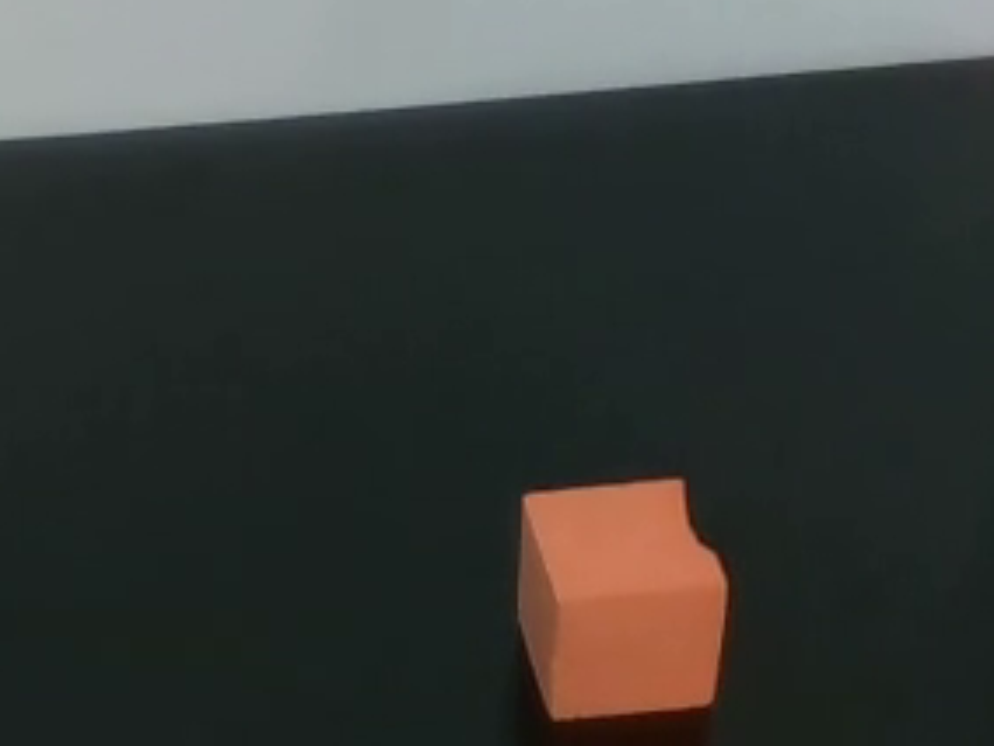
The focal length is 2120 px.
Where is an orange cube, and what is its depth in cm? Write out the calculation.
Position in the image: (621, 597)
Opposite edges: (612, 483), (632, 717)
Span in the image = sqrt((632 - 612)^2 + (717 - 483)^2) = 235 px
Actual span ≈ 5.5 cm
Distance = focal length * actual span / span in the image = 2120 * 5.5 / 235 = 49.6 cm
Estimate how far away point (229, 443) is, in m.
0.574
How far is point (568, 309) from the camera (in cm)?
61.4
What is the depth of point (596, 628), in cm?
47.2
